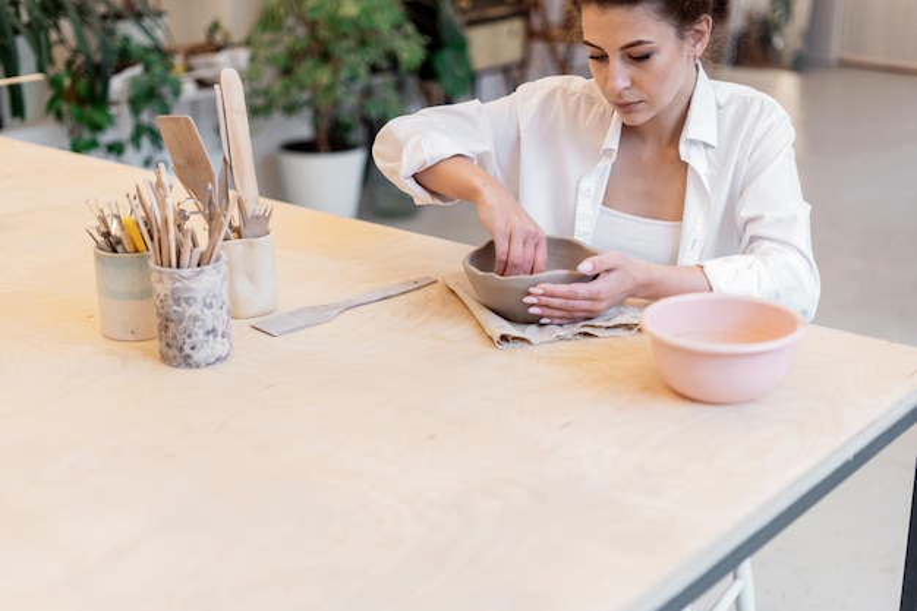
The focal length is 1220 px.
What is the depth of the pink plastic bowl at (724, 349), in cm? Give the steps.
Endpoints: (642, 325), (806, 325)
Real size ≈ 18.4 cm
Apparent size = 806 - 642 = 164 px
Depth = focal length * real size / apparent size = 1220 * 18.4 / 164 = 136.9 cm
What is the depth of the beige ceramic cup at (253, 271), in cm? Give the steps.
Endpoints: (245, 238), (257, 317)
Real size ≈ 10.8 cm
Apparent size = sqrt((257 - 245)^2 + (317 - 238)^2) = 80 px
Depth = focal length * real size / apparent size = 1220 * 10.8 / 80 = 164.7 cm
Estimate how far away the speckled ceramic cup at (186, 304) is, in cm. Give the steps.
Endpoints: (191, 268), (191, 369)
Real size ≈ 12.2 cm
Apparent size = 369 - 268 = 101 px
Depth = focal length * real size / apparent size = 1220 * 12.2 / 101 = 147.4 cm
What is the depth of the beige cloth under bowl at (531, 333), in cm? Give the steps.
Endpoints: (444, 282), (641, 317)
Real size ≈ 25.6 cm
Apparent size = sqrt((641 - 444)^2 + (317 - 282)^2) = 200 px
Depth = focal length * real size / apparent size = 1220 * 25.6 / 200 = 156.2 cm
